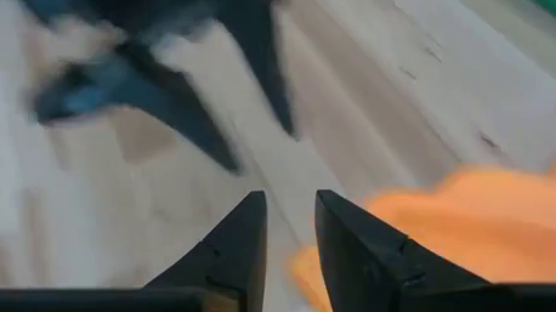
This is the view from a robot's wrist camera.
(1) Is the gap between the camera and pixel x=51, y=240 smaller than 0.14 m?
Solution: no
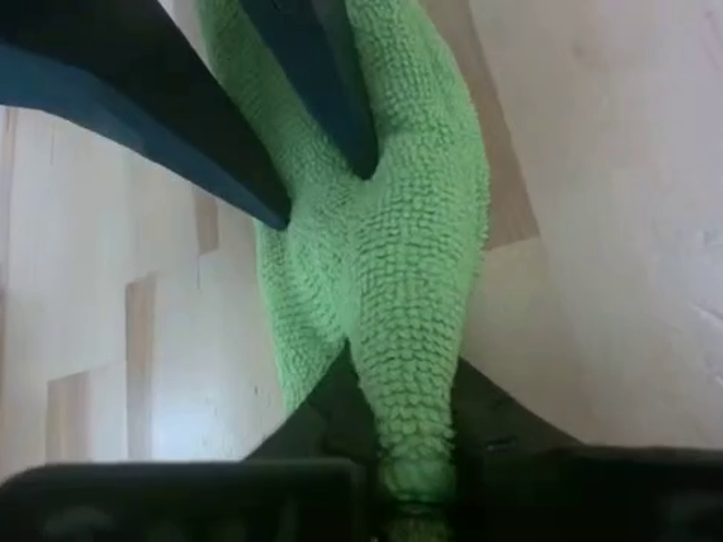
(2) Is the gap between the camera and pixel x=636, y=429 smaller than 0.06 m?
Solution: no
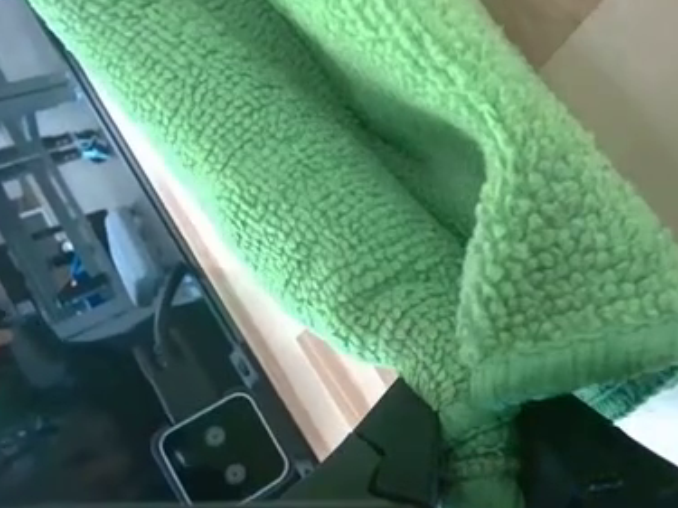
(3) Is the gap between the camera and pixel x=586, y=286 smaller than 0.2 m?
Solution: yes
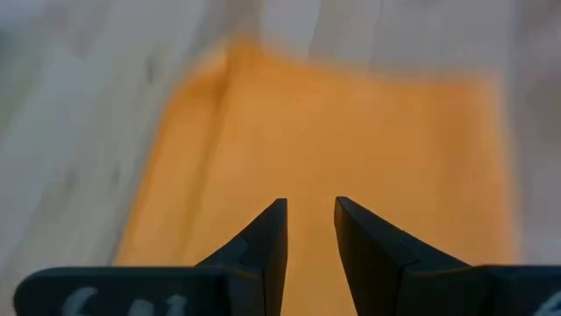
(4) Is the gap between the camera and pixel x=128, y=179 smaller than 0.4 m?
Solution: yes
